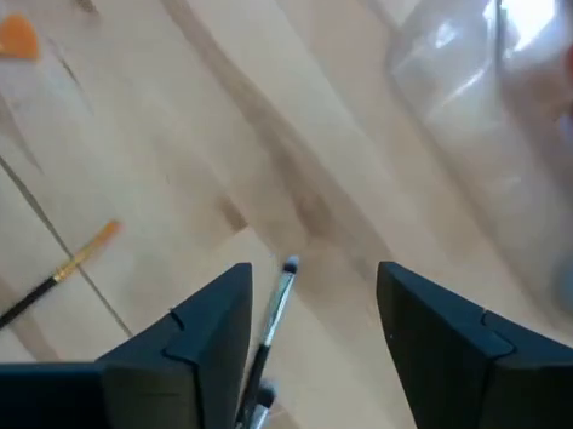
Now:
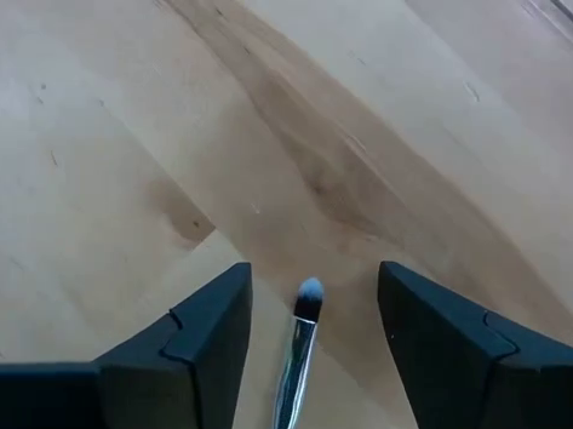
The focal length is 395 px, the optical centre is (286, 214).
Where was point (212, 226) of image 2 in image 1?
[246, 223]
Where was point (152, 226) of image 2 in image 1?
[217, 220]
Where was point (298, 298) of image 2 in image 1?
[285, 265]
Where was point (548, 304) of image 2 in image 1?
hidden
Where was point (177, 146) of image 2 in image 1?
[234, 181]
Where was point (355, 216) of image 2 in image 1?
[317, 228]
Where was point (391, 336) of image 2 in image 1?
on the gripper
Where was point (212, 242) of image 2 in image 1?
[246, 232]
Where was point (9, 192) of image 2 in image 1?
[142, 192]
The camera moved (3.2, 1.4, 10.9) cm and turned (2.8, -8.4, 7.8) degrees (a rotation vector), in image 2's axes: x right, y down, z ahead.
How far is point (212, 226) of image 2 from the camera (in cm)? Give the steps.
Match in image 1: (246, 223)
Lens distortion: small
Corrected for the turn = (246, 223) rotated by (-2.8, 8.4, -7.8) degrees = (307, 244)
Disparity in x = 307 - 212 = 95 px
Pixels from centre = 307 - 286 = 21 px
Depth = (focal length * move right - pixels from centre * move ahead) / disparity = (395 * 3.2 - 21 * 10.9) / 95 = (1264 - 228.9) / 95 = 1035.1 / 95 = 10.9 cm
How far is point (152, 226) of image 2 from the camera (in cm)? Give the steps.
Match in image 1: (217, 220)
Lens distortion: small
Corrected for the turn = (217, 220) rotated by (-2.8, 8.4, -7.8) degrees = (278, 244)
Disparity in x = 278 - 152 = 126 px
Pixels from centre = 278 - 286 = -8 px
Depth = (focal length * move right - pixels from centre * move ahead) / disparity = (395 * 3.2 - (-8) * 10.9) / 126 = (1264 - (-87.2)) / 126 = 1351.2 / 126 = 10.7 cm
